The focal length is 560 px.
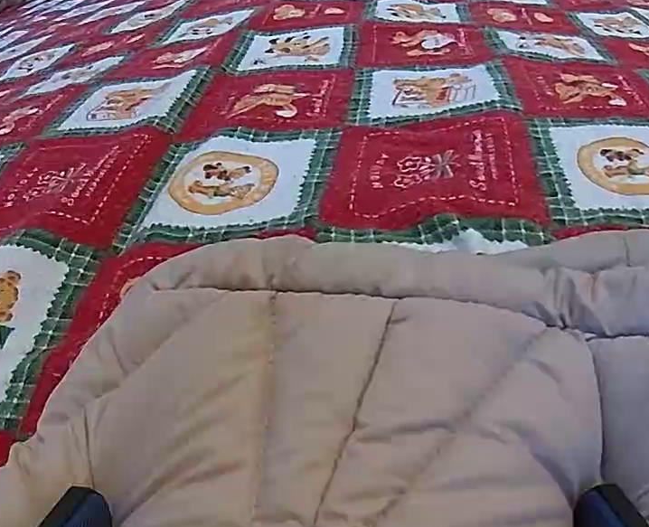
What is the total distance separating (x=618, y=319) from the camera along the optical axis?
110mm

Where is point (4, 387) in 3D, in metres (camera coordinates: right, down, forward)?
(-0.117, 0.042, 0.176)

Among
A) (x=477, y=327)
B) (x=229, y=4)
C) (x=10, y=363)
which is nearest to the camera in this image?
(x=477, y=327)

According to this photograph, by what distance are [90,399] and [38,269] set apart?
0.12 m

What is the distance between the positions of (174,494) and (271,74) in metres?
0.32

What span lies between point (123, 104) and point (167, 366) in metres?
0.28

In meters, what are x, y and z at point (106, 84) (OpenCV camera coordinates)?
(-0.162, -0.137, 0.381)

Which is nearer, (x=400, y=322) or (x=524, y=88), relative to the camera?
(x=400, y=322)

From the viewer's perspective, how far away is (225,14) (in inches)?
20.47

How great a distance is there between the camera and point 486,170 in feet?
0.80

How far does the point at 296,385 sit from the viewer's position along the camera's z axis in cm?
10.5

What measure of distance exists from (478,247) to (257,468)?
0.451 feet

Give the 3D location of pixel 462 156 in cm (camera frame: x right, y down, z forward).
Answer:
(6.5, -5.1, 25.6)

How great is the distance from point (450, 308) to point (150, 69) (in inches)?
14.49

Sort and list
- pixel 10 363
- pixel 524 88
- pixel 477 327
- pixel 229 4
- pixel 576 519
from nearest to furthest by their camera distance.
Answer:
1. pixel 576 519
2. pixel 477 327
3. pixel 10 363
4. pixel 524 88
5. pixel 229 4

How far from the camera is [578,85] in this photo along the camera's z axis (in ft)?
1.02

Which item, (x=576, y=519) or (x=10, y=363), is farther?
(x=10, y=363)

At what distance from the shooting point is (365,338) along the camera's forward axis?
0.11 m

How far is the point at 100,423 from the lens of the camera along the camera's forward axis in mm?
112

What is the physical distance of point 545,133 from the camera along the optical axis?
265 millimetres

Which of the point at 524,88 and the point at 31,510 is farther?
the point at 524,88

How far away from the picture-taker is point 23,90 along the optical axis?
418 mm

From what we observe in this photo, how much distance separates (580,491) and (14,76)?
1.871 ft
